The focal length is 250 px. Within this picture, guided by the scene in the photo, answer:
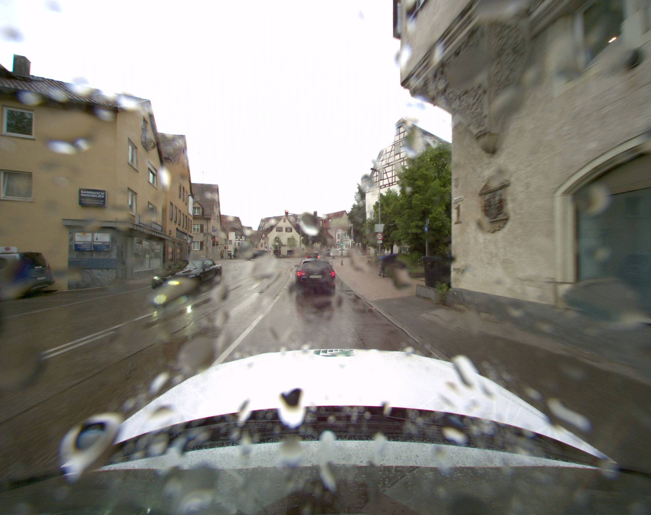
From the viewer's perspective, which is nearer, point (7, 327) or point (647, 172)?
point (647, 172)

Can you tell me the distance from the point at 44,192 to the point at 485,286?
18.1 metres

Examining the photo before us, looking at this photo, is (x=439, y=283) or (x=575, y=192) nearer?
(x=575, y=192)

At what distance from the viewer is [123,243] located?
14.3m

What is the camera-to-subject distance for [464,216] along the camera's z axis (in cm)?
623

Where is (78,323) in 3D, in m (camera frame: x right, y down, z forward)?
(-6.01, 1.57, 6.11)

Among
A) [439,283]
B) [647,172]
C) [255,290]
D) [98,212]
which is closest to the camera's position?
[647,172]

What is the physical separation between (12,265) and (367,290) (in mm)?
9734

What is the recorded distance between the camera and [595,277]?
3941 millimetres

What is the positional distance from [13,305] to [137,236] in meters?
12.9

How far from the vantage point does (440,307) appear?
6.82 m

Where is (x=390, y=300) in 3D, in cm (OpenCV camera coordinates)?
(221, 142, 826)

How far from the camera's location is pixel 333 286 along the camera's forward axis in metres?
10.1

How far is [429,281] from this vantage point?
28.5ft

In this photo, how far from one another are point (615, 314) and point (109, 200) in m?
17.7

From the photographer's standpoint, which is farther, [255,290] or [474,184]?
[255,290]

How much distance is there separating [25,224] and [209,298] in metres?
9.96

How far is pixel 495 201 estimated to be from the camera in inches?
205

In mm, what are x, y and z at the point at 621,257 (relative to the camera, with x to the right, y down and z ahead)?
(4557, 6, 3688)

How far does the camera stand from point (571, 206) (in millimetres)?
3960

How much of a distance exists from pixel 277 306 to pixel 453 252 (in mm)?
5317

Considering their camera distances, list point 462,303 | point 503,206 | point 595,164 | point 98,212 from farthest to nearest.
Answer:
point 98,212
point 462,303
point 503,206
point 595,164

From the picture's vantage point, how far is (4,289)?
4.01 meters
